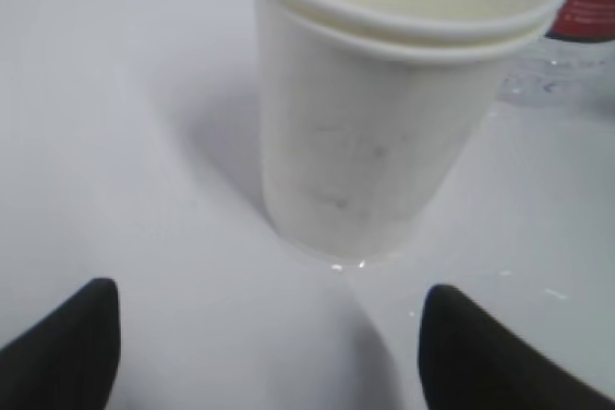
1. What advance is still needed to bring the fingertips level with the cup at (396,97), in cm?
around 1.3 cm
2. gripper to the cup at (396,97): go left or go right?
right
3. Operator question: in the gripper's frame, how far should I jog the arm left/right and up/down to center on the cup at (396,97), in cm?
right: 2.6 cm, then up: 4.5 cm
